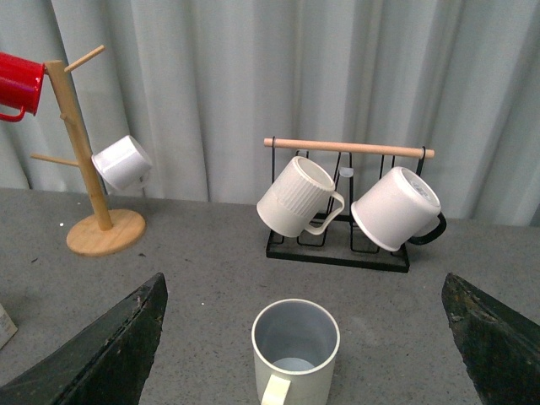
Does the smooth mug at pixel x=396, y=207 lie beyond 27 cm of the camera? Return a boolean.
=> True
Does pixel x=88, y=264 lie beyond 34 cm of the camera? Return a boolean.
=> True
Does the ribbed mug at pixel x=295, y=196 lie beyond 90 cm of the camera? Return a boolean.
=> False
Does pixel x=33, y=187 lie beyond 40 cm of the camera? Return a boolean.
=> True
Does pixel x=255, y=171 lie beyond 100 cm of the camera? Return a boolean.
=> False
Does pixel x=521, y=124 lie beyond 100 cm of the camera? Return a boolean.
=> False
